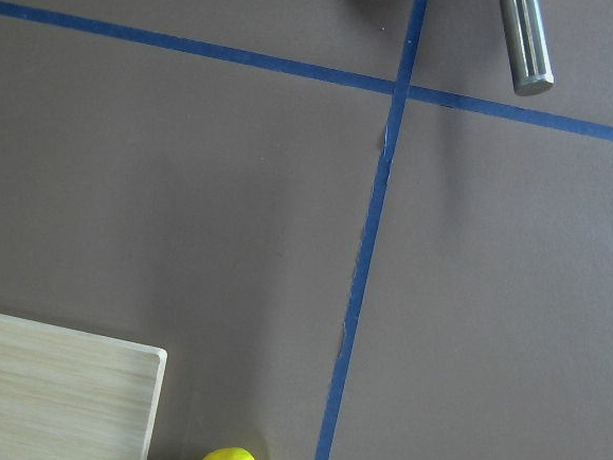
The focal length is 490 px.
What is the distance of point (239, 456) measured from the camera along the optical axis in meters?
0.35

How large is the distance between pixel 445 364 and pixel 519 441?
0.08 metres

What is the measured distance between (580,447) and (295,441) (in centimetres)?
21.3

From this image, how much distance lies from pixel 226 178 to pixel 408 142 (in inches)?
5.50

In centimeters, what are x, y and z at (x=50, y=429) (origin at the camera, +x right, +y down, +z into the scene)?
(-19.0, 14.8, 36.6)

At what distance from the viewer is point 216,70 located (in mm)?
370

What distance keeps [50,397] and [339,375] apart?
0.21 metres

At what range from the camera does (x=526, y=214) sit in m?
0.36

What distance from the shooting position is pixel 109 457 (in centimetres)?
36.6

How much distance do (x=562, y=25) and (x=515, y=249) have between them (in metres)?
0.17

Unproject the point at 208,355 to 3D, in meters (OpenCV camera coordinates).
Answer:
(-0.074, 0.094, 0.370)

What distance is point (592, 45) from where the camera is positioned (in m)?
0.36

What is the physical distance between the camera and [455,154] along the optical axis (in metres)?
0.36

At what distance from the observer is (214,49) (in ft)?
1.21

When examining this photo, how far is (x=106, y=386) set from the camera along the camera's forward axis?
36.6cm

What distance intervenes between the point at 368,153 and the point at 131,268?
0.652ft

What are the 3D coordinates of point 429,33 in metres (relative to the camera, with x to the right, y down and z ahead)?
(0.092, -0.148, 0.366)

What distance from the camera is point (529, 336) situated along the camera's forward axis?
1.197 ft
